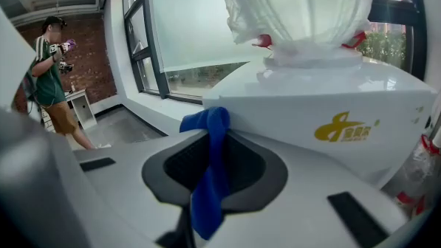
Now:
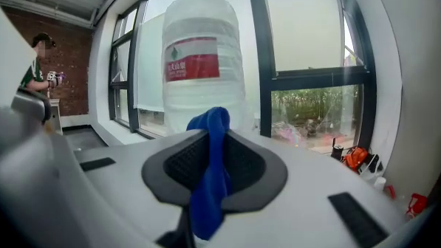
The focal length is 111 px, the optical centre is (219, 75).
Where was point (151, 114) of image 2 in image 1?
[181, 74]
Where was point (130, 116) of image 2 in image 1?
[158, 83]
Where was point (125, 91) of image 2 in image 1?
[148, 58]
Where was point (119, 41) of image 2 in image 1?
[130, 11]
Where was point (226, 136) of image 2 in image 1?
on the gripper
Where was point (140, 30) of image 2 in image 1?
out of view
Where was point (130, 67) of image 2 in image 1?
[148, 32]
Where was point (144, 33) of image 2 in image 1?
out of view
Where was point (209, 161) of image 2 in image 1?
on the gripper
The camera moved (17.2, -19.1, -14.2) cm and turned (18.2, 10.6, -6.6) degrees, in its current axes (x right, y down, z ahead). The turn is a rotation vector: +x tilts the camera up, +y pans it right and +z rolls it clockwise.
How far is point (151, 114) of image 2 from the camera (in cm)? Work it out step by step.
Same point in image 1: (181, 74)
Lens distortion: too large to triangulate
Depth ~ 133.1 cm
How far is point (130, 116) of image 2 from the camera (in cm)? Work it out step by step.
Same point in image 1: (158, 83)
Lens distortion: too large to triangulate
Depth ~ 128.0 cm
